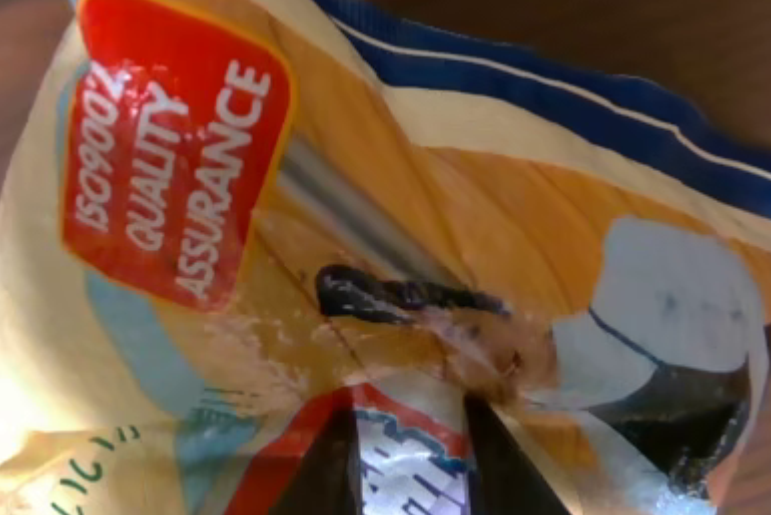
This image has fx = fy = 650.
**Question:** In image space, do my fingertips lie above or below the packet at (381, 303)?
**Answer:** Below.

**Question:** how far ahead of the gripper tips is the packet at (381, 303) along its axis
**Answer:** About 0.4 in.

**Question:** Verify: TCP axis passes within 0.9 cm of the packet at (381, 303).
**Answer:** no

